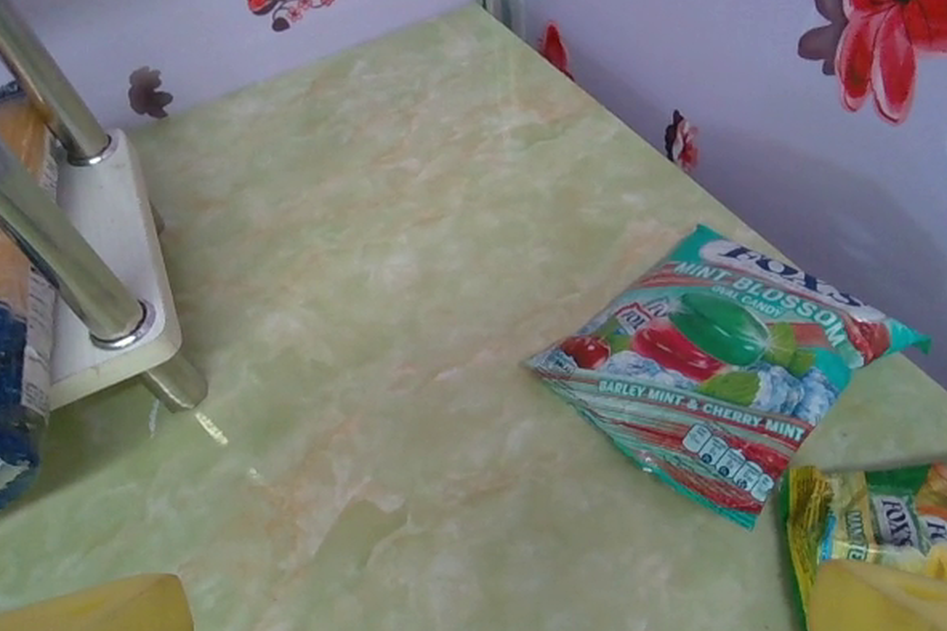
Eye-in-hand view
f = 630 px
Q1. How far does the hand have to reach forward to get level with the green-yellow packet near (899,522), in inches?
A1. 4.9 inches

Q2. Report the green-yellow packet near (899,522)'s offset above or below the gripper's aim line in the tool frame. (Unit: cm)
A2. 9.1 centimetres down

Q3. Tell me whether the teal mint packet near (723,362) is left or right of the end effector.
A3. right

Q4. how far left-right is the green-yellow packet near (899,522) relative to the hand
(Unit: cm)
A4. 16.2 centimetres right

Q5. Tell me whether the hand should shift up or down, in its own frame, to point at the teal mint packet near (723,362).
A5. down

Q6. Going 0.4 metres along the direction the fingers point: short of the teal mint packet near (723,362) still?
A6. no

